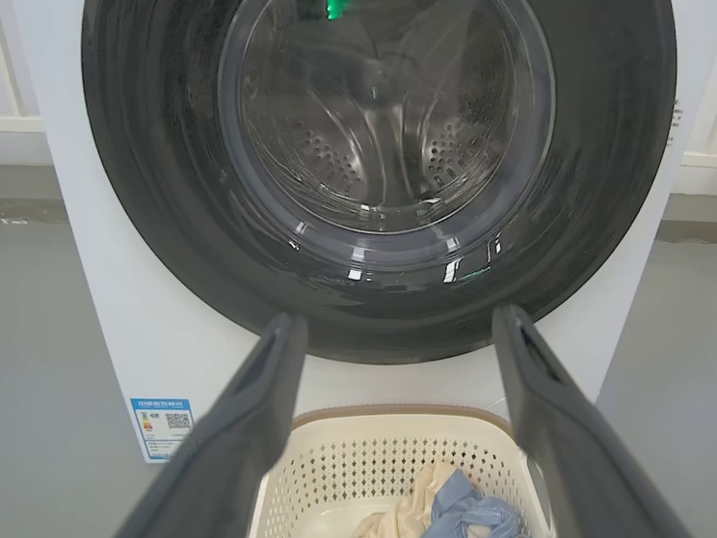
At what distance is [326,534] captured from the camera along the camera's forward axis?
553 mm

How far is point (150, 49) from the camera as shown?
361 mm

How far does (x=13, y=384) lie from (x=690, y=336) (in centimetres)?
115.3

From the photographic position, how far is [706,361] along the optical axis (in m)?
0.804

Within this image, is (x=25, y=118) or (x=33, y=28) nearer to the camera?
(x=33, y=28)

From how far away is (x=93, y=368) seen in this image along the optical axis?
778 mm

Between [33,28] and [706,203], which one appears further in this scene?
[706,203]

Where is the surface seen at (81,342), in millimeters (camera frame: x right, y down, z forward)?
(-449, 120, 832)

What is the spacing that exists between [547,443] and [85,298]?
3.308ft

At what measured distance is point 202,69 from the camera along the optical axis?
0.383m

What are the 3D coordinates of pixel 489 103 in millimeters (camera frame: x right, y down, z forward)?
(121, -154, 426)

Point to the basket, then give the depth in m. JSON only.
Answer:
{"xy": [318, 481], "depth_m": 0.565}

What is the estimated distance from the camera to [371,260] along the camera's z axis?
486mm

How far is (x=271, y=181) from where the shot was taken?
1.489 ft

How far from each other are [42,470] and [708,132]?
5.204 feet

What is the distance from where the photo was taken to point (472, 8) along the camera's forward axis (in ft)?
1.210

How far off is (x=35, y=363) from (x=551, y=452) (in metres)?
0.893

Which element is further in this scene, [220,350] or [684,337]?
[684,337]

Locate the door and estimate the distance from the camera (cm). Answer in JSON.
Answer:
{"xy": [617, 94], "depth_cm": 35.3}
